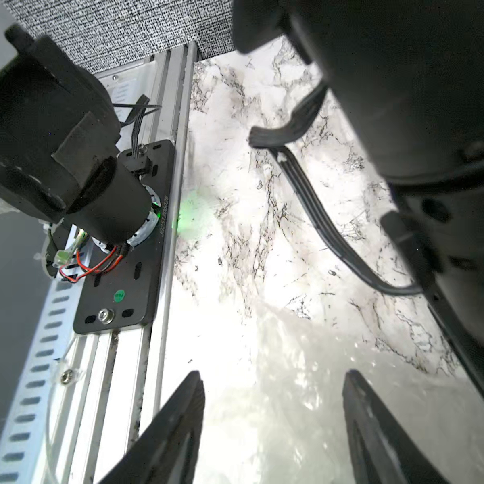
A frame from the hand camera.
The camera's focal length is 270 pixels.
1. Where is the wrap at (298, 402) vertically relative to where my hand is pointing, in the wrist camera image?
Down 8.3 cm
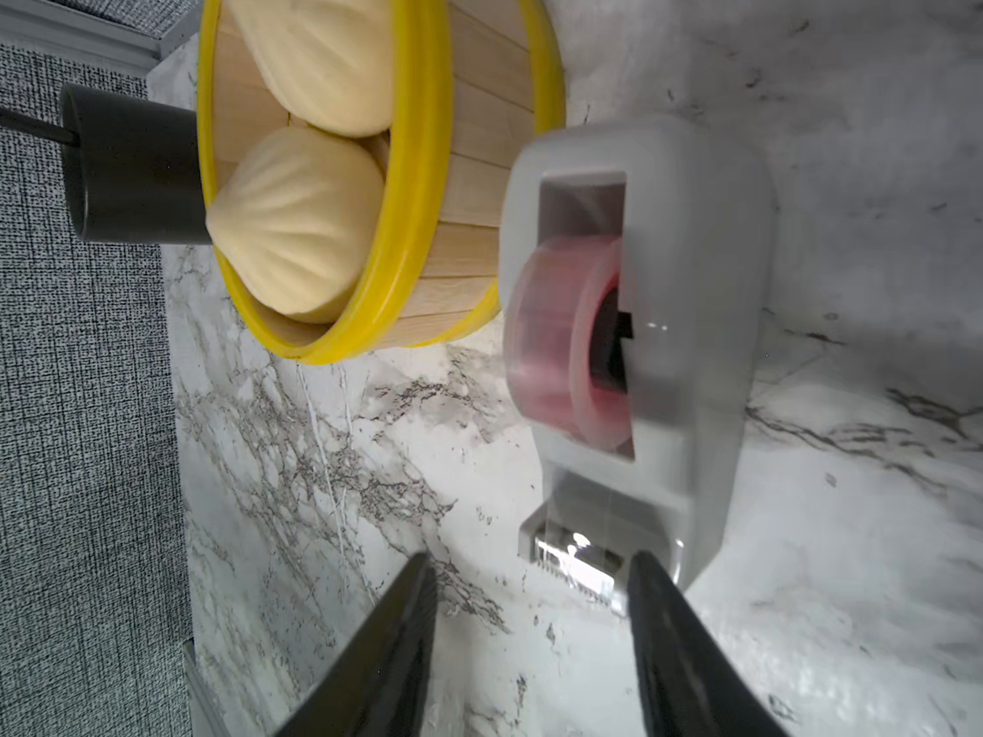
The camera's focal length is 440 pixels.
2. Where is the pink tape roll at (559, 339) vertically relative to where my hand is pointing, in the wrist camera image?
Up 4.6 cm
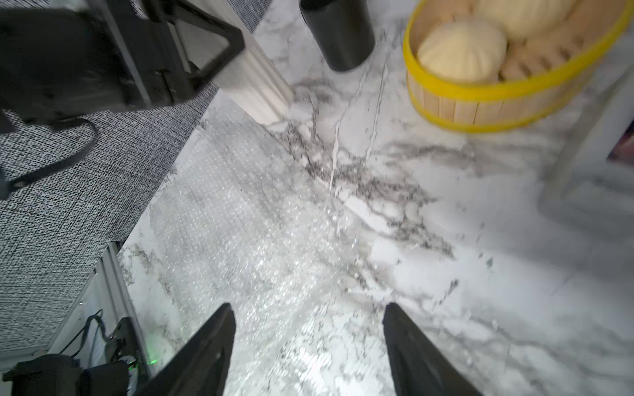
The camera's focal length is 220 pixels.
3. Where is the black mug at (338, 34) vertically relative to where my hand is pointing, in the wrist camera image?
Up 13.4 cm
